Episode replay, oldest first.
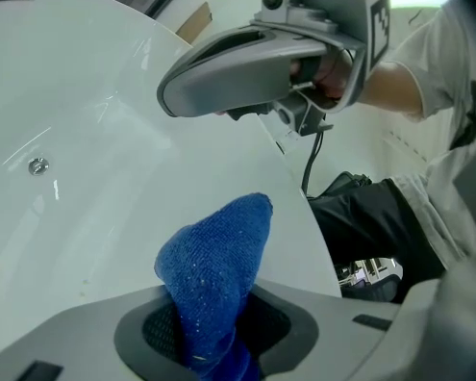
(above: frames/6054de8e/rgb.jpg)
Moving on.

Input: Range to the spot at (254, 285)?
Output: The camera is 8.2 cm from the spot at (254, 285).
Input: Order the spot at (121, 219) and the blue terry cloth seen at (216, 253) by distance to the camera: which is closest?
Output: the blue terry cloth seen at (216, 253)
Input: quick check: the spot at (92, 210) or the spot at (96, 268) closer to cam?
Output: The spot at (96, 268), I think.
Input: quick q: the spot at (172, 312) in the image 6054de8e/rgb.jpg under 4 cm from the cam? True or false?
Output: False.
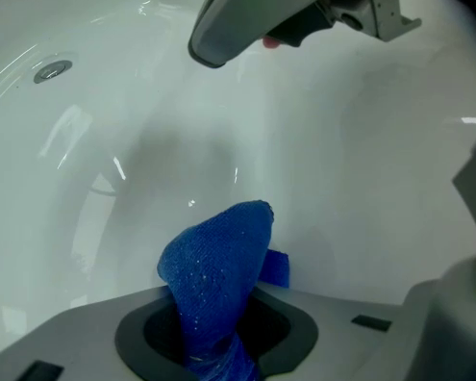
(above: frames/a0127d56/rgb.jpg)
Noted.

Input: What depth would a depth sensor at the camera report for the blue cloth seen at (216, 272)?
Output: Looks like 6.8 cm.
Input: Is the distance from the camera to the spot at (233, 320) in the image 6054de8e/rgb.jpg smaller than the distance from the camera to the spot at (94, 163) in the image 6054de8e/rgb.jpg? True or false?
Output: True.
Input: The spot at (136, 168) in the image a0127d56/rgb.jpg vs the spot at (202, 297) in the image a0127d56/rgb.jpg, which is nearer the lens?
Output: The spot at (202, 297) in the image a0127d56/rgb.jpg sits closer.
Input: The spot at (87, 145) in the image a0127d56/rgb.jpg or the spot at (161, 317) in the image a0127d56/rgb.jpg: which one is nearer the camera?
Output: The nearer one is the spot at (161, 317) in the image a0127d56/rgb.jpg.
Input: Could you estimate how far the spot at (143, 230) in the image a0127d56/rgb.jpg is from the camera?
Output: 10.3 cm or so.
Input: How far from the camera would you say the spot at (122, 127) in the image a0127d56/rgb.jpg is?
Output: I'd estimate 12.1 cm.
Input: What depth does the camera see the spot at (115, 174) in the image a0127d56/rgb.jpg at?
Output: The depth is 10.4 cm.
